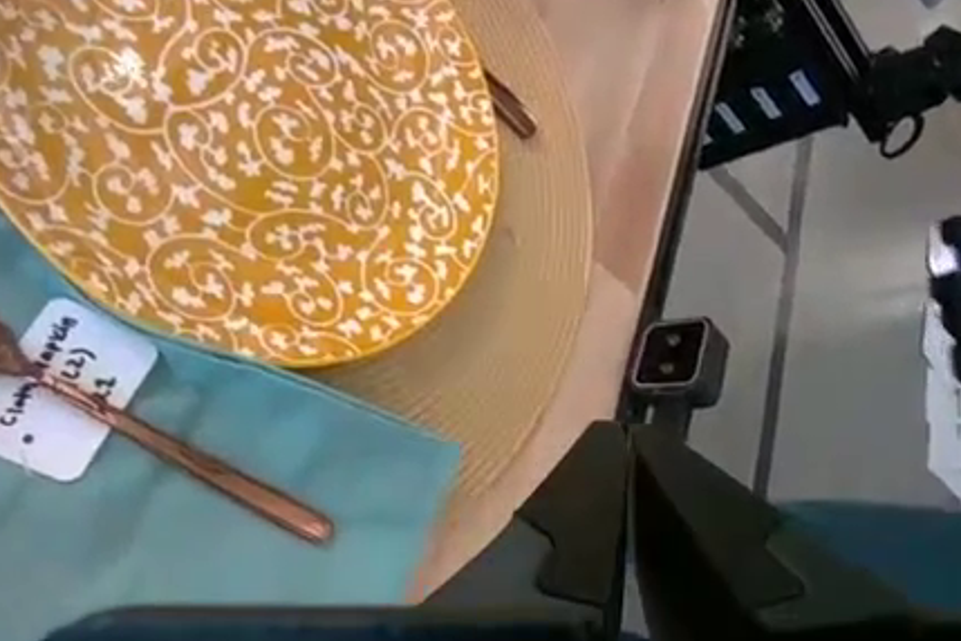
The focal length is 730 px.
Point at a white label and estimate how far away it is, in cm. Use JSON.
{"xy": [23, 426], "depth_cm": 21.8}
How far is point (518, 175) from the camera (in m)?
0.399
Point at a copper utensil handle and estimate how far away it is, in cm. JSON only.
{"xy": [263, 500], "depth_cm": 26.9}
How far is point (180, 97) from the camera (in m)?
0.268
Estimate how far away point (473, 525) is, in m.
0.343
